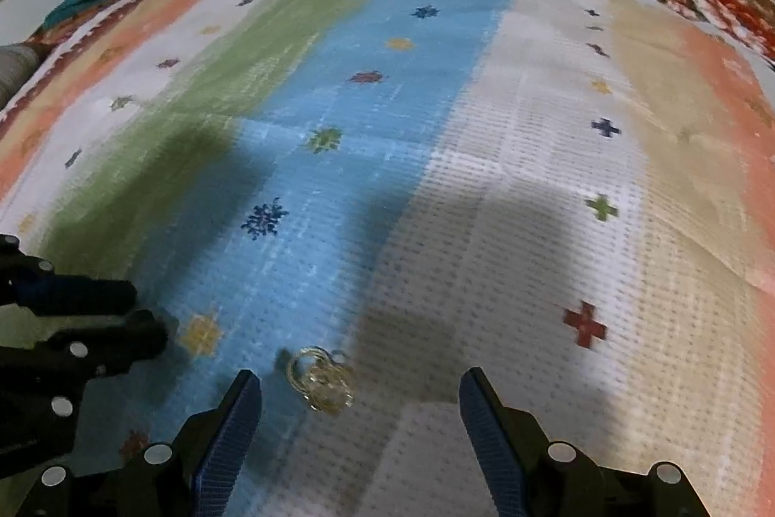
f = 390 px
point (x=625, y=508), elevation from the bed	5.0 centimeters
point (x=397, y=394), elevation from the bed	0.0 centimeters
